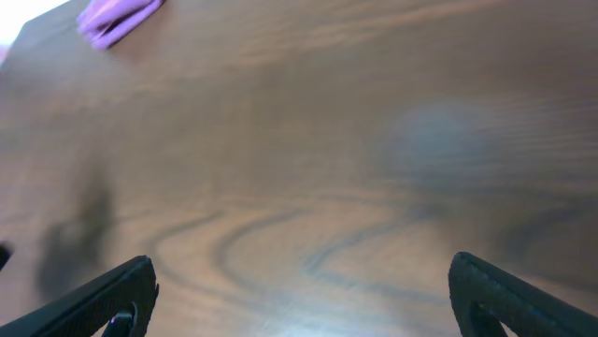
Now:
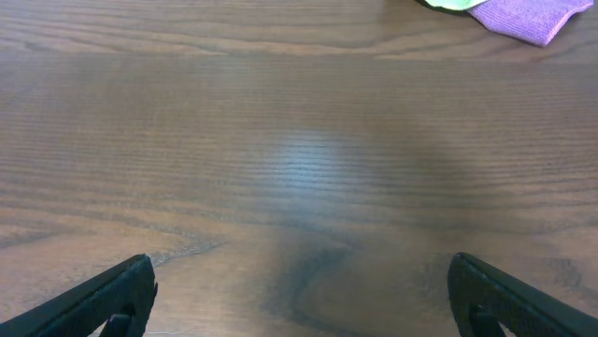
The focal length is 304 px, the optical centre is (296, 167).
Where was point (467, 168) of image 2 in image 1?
out of view
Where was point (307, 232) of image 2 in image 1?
[516, 195]
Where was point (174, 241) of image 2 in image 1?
[386, 213]
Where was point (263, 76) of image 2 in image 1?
[427, 44]
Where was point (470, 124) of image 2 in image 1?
out of view
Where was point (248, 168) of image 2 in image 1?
[436, 140]
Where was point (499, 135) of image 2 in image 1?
out of view
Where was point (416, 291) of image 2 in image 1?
out of view
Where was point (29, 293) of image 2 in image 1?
[289, 257]
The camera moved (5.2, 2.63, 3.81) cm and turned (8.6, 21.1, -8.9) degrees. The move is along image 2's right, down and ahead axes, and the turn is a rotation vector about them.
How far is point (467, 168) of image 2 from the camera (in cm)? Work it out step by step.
Match in image 1: out of view, so can't triangulate
Estimated depth ≈ 21.9 cm
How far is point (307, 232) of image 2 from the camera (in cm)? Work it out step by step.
Match in image 1: (516, 195)
Lens distortion: small
With the camera's turn undone = (516, 195) rotated by (-8.6, -21.1, 8.9) degrees = (371, 255)
Parallax in x = 371 - 307 = 64 px
Pixels from centre = 371 - 296 = 75 px
Depth = (focal length * move right - pixels from centre * move ahead) / parallax = (304 * 5.2 - 75 * 3.81) / 64 = (1580.8 - 285.75) / 64 = 1295.05 / 64 = 20.2 cm
